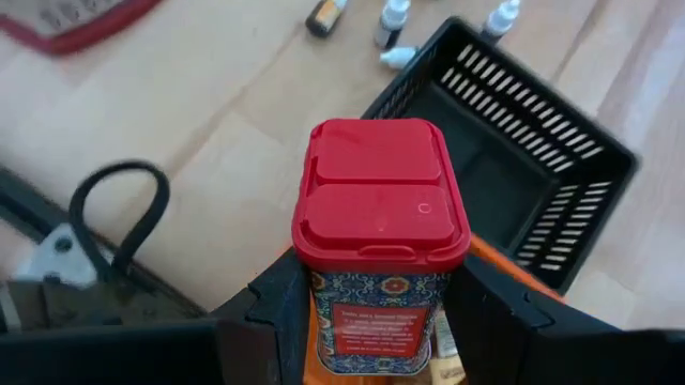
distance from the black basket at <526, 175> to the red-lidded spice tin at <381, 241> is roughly 22.1 centimetres
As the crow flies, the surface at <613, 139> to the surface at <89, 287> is 28.3 centimetres.
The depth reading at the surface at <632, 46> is 29.0 centimetres.
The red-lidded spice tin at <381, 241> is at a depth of 8.0 centimetres.
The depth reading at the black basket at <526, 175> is 25.9 centimetres.
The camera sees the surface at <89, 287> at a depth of 12.5 centimetres.
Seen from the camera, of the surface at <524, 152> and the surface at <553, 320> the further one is the surface at <524, 152>.
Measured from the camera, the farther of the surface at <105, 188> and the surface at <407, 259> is the surface at <105, 188>.
